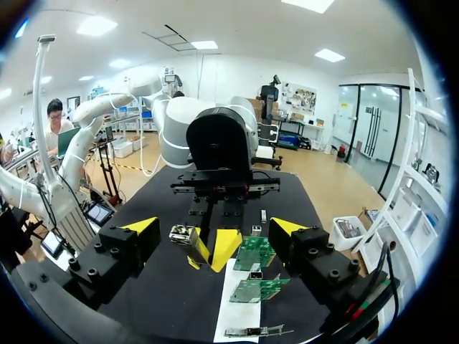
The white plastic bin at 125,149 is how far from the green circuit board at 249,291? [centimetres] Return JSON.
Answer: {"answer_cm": 317.0}
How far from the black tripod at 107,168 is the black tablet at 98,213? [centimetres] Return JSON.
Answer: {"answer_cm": 65.5}
